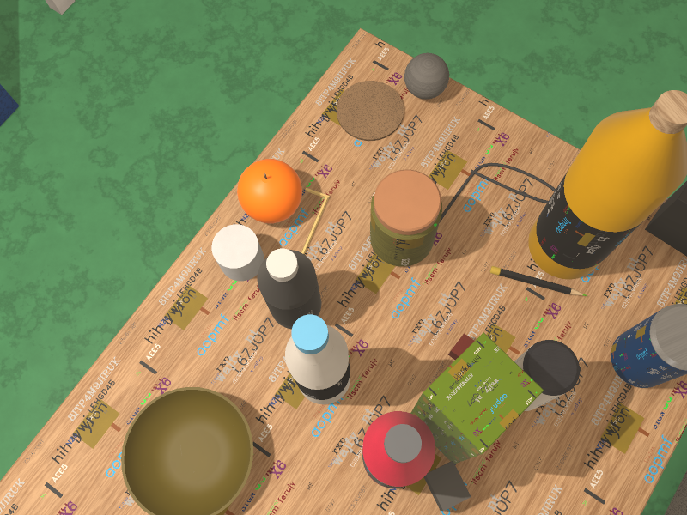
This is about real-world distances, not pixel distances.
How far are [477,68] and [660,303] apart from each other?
1.14m

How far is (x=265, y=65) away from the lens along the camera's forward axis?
182.9 cm

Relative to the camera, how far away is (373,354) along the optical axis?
796 mm

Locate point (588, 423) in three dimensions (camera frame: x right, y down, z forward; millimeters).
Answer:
(270, 183, 765)

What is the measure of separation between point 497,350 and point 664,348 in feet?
0.62

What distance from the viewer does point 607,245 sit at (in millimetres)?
708

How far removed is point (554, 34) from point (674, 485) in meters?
1.14

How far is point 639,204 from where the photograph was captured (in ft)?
2.00

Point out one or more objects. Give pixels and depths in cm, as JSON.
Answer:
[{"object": "can", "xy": [550, 369], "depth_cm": 65.2}, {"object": "bottle", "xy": [612, 186], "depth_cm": 60.1}, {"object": "coaster", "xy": [369, 111], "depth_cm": 89.4}, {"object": "pencil", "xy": [534, 281], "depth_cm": 81.0}]

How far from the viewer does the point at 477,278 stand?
822mm

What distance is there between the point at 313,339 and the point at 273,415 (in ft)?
0.79

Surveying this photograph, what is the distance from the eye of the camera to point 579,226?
688mm

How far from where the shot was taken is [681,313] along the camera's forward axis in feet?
2.23

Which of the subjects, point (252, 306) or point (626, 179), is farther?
point (252, 306)

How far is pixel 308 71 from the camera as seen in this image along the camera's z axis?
1.82 meters

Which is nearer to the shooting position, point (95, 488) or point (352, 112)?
point (95, 488)

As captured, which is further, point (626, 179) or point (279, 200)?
point (279, 200)

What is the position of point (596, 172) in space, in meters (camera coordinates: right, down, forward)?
(0.221, -0.075, 0.607)
